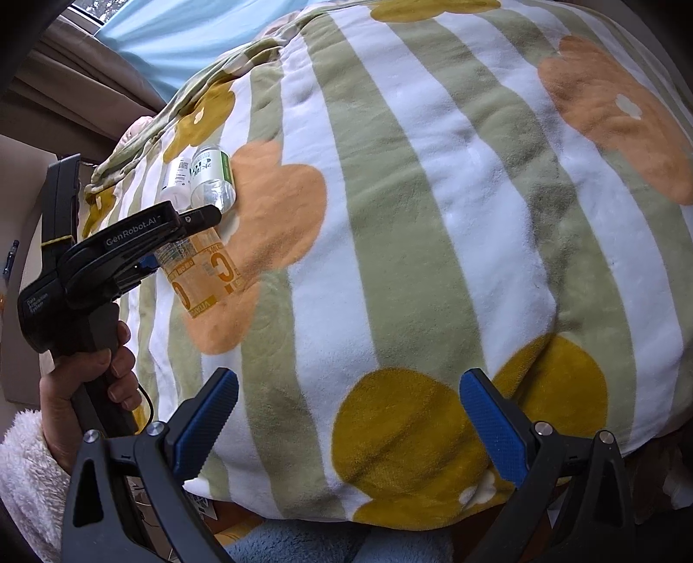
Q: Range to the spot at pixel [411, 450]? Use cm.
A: About 16.4 centimetres.
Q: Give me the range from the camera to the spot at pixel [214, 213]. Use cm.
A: About 19.5 centimetres.
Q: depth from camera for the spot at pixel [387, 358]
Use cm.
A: About 18.3 centimetres.
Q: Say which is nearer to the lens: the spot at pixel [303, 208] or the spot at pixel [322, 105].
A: The spot at pixel [303, 208].
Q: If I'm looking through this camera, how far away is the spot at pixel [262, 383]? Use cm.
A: About 23.0 centimetres.
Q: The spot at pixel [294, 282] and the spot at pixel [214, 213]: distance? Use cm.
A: About 9.5 centimetres.
